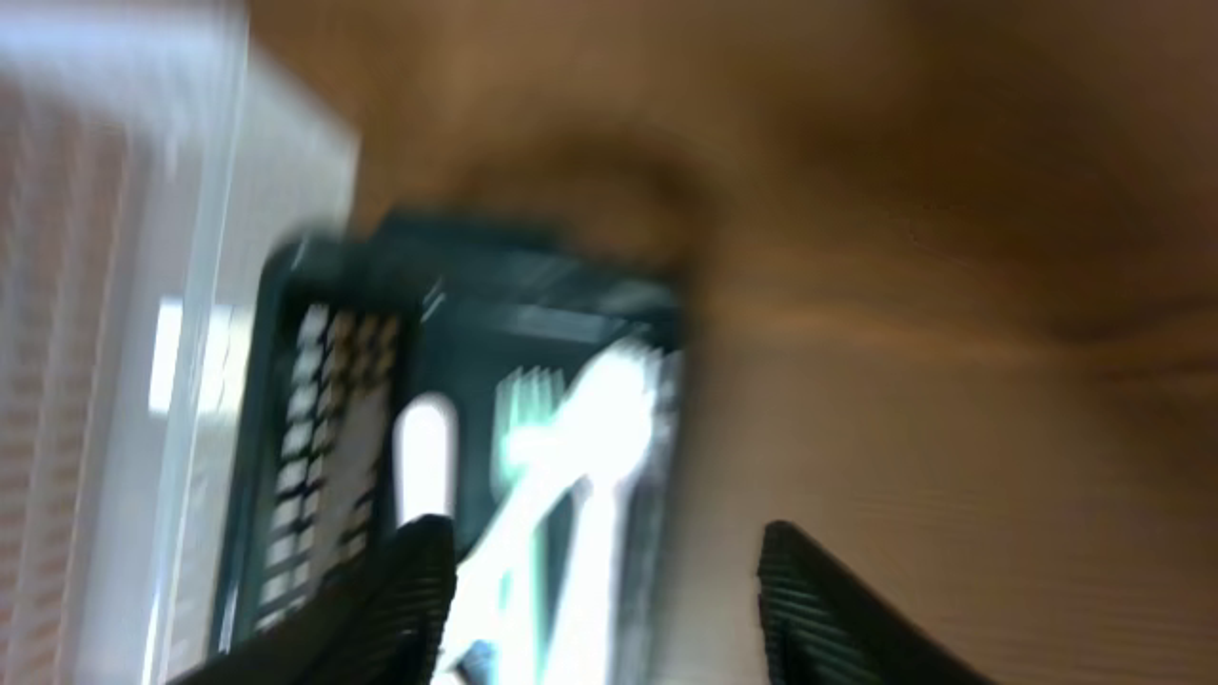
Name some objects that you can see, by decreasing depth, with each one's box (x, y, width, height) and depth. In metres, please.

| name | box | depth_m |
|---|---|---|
| white plastic dish rack | [0, 4, 358, 681] | 0.267 |
| green plastic fork | [491, 369, 72, 316] | 0.248 |
| white plastic spoon | [542, 352, 118, 333] | 0.233 |
| white plastic spoon | [438, 339, 217, 333] | 0.232 |

